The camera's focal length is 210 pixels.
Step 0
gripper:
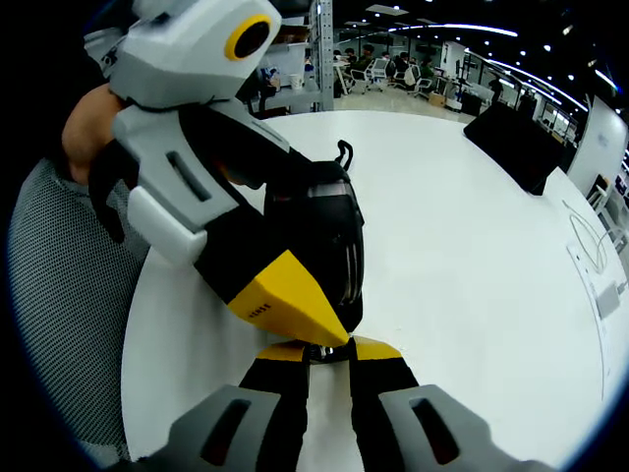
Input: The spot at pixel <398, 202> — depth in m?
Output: Depth: 0.205 m.
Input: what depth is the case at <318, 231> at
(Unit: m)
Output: That's 0.082 m.
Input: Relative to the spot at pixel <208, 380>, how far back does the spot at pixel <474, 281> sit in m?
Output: It's 0.038 m deeper.
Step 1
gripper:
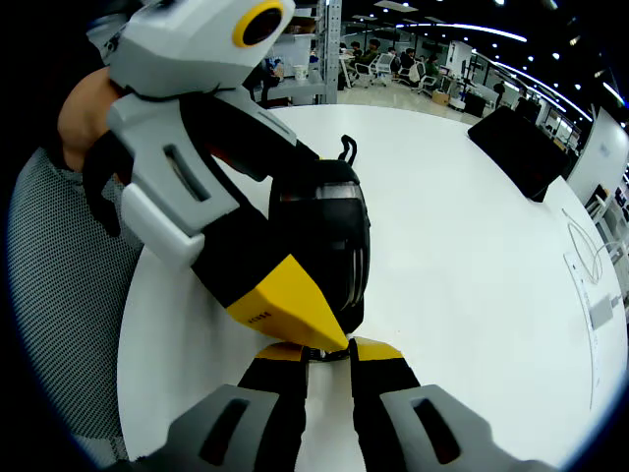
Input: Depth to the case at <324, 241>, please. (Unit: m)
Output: Approximately 0.078 m.
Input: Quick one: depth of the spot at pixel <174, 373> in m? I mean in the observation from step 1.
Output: Close to 0.099 m.
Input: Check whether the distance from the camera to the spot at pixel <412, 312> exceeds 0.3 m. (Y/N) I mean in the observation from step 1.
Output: N
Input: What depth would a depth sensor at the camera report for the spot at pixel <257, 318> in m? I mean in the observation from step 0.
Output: Looks like 0.071 m.
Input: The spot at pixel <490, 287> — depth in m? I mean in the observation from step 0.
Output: Estimated at 0.136 m.
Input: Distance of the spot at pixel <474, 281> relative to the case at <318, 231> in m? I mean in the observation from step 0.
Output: Looks like 0.148 m.
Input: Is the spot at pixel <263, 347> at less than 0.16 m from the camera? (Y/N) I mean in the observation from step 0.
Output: Y
